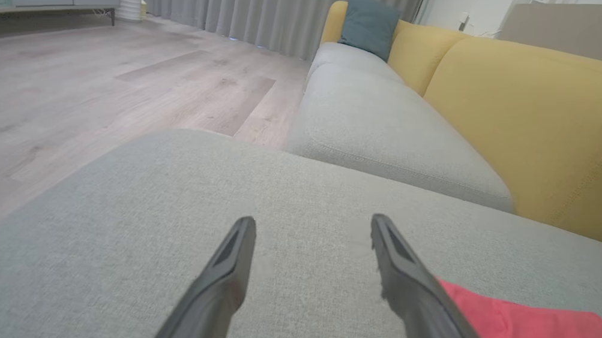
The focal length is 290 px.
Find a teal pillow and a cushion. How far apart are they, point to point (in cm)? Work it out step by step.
Teal pillow: pixel (371, 19), depth ~ 245.0 cm
Cushion: pixel (366, 128), depth ~ 71.8 cm
Offset in the image plane ~ 140.5 cm
Depth offset = 245.0 - 71.8 = 173.2 cm
Straight-line distance = sqrt(offset in the image plane**2 + depth offset**2) = sqrt(140.5**2 + 173.2**2) = 223.0 cm
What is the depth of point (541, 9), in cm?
130.5
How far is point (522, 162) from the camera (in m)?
0.769
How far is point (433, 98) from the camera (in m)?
1.443
